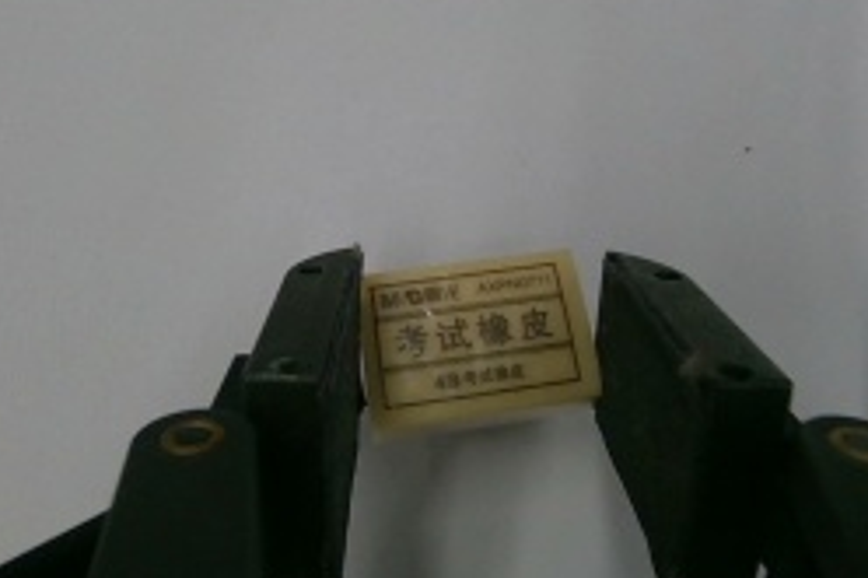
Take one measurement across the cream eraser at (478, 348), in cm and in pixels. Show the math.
Real size ≈ 2.0 cm
Edges: (468, 266), (488, 422)
Size in pixels = √((488 - 468)² + (422 - 266)²) = 157 px
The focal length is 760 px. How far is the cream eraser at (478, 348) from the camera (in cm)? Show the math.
Depth = focal length · real size / size in pixels = 760 · 2.0 / 157 = 9.7 cm
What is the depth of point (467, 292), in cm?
9.6
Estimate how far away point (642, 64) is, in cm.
14.0
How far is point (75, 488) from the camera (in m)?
0.12
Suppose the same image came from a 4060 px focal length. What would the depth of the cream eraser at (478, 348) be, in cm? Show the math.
Depth = focal length · real size / size in pixels = 4060 · 2.0 / 157 = 51.7 cm
